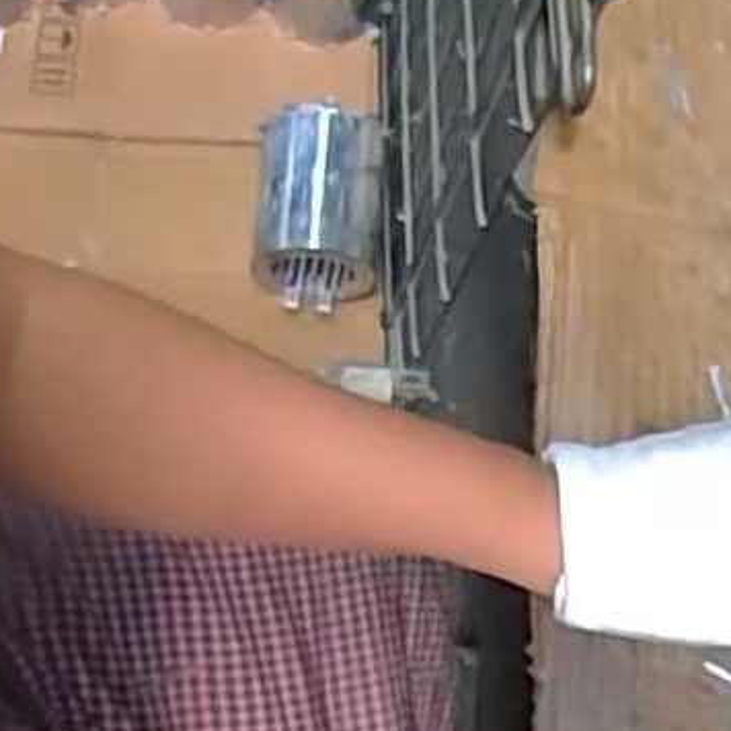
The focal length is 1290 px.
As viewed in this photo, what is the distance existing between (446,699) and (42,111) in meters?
0.526

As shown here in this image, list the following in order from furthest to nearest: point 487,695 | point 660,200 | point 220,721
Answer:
1. point 487,695
2. point 220,721
3. point 660,200

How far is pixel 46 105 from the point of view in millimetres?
974

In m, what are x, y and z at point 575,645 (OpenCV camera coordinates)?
(0.075, 0.101, 0.487)

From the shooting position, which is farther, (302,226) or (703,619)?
(302,226)

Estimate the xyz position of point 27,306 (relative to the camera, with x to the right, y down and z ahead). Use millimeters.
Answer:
(-113, -19, 422)

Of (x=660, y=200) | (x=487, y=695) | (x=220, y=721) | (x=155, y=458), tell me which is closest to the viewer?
(x=155, y=458)

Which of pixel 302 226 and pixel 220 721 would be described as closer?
pixel 220 721

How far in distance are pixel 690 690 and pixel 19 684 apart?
0.879 feet

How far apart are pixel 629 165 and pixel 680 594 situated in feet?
0.646

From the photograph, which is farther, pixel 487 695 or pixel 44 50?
pixel 487 695

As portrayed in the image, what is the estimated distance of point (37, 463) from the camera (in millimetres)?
435

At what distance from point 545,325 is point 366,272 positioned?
0.380 metres

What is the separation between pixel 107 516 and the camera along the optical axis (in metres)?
0.448

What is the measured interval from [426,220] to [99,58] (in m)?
0.343

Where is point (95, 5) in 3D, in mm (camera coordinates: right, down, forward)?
(-214, -287, 993)

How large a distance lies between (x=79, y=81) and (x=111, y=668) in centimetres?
54.7

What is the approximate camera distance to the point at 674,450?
0.464 m

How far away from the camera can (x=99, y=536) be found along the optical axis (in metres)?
0.596

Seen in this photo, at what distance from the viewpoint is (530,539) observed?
1.477 feet

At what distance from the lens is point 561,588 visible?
1.484ft

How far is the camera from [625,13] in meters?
0.575

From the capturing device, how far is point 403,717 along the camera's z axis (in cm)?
70.1
